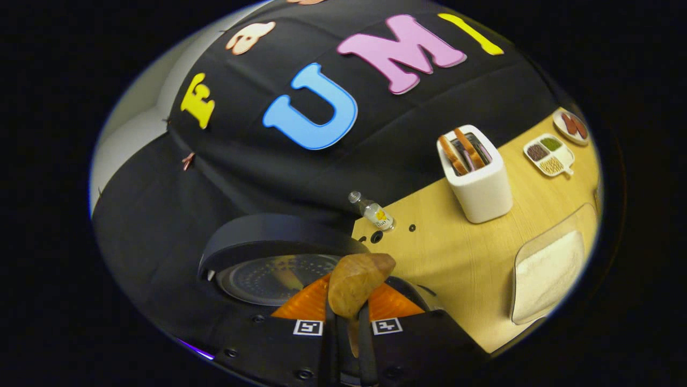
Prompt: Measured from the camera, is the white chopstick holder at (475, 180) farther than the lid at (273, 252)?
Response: Yes.

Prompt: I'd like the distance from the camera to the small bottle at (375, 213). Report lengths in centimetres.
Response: The camera is 55 centimetres from the small bottle at (375, 213).

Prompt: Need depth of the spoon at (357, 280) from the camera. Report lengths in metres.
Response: Approximately 0.09 metres.

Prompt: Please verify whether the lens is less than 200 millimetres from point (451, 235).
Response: No.

